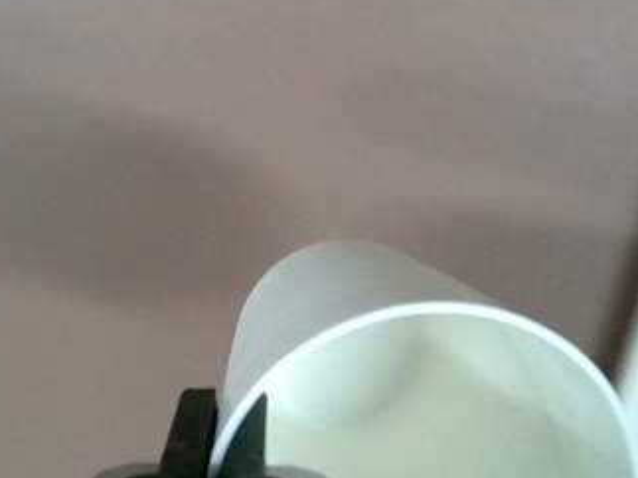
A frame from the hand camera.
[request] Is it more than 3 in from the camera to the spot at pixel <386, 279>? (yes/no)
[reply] yes
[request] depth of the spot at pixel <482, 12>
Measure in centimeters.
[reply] 27.8 cm
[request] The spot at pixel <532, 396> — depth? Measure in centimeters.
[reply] 18.3 cm
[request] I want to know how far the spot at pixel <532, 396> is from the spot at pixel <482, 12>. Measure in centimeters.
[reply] 15.2 cm
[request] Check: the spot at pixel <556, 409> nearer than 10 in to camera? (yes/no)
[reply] yes
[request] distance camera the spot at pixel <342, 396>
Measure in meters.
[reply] 0.220 m
